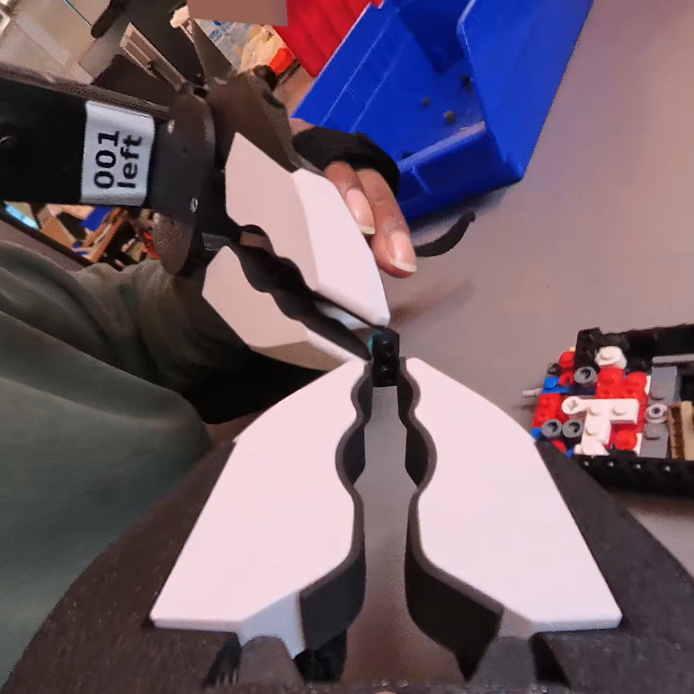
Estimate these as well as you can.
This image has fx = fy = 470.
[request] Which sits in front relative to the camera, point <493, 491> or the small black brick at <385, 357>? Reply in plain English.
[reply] Looks like point <493, 491>.
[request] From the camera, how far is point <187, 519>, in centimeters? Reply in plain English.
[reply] 7.8 cm from the camera.
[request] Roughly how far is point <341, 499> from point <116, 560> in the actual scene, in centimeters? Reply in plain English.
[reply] Estimated: 3.6 cm.
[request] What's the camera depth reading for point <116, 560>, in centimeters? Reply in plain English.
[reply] 7.2 cm.
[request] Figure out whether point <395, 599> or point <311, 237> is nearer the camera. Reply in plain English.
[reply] Point <311, 237>.
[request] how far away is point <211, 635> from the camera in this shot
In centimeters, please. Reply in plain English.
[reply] The depth is 6.0 cm.
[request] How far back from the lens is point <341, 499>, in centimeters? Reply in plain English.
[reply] 8.0 cm, roughly.
